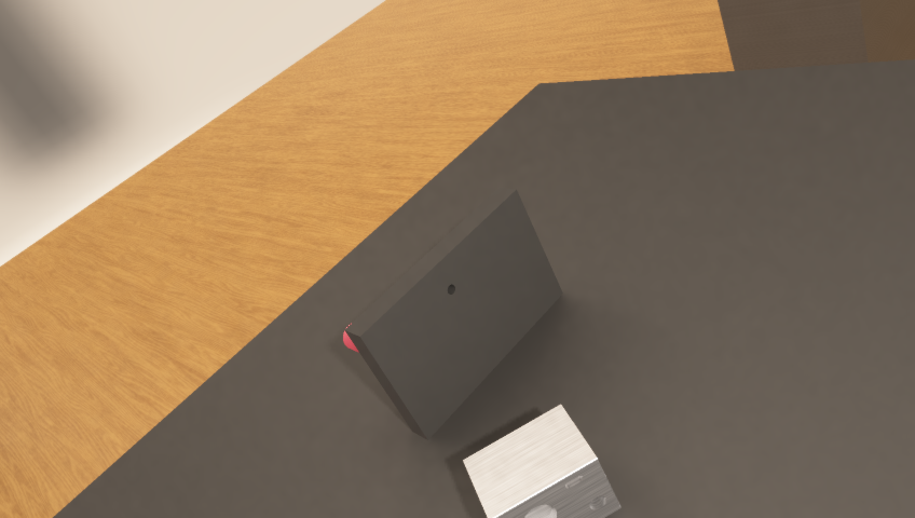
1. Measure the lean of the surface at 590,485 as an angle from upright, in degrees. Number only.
0
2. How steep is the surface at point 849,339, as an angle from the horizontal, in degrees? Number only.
0
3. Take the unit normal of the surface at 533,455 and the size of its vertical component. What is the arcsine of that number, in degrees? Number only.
90
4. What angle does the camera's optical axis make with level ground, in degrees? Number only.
30
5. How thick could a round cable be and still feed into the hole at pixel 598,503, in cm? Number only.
1.0
